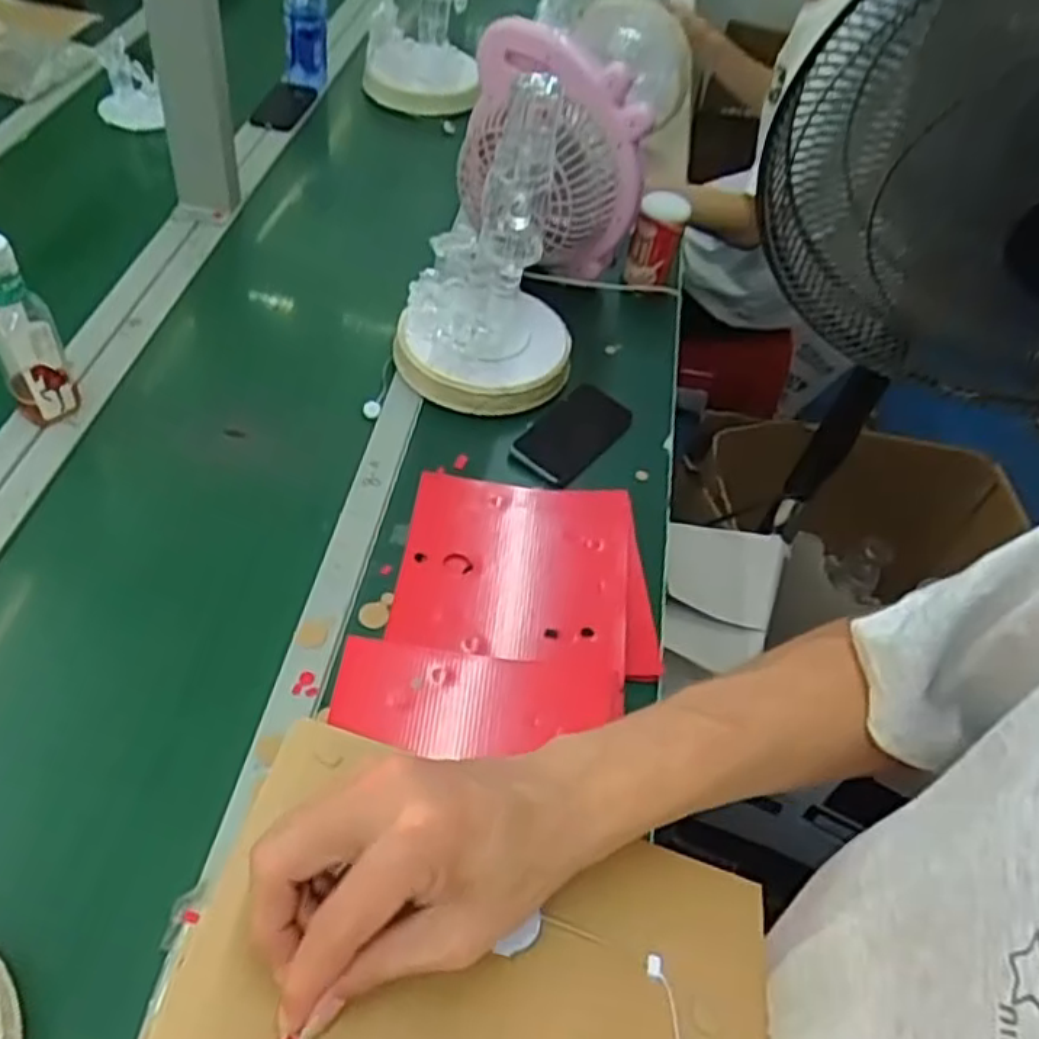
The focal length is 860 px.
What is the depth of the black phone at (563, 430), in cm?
98.6
